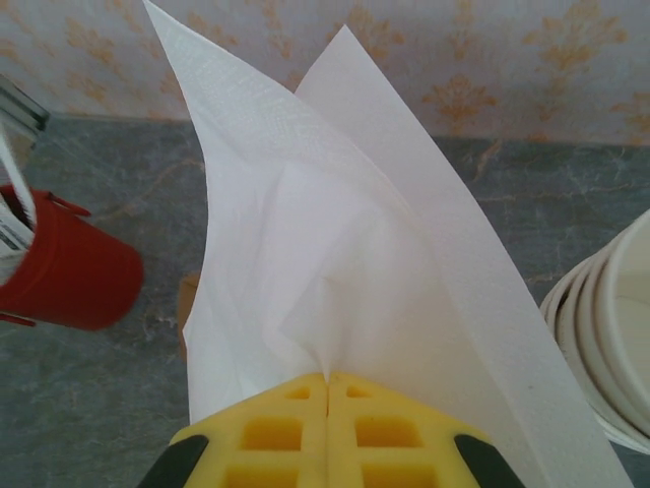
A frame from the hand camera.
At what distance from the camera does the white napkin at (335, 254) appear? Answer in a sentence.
The camera sees the white napkin at (335, 254) at a depth of 3.5 inches.
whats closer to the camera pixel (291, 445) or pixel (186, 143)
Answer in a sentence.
Out of pixel (291, 445) and pixel (186, 143), closest to the camera is pixel (291, 445).
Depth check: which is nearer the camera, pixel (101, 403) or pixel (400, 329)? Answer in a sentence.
Comparing how far pixel (101, 403) and pixel (400, 329) are from the camera, the nearer is pixel (400, 329).
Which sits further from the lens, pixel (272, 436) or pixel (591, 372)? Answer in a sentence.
Comparing pixel (272, 436) and pixel (591, 372), the more distant object is pixel (591, 372).
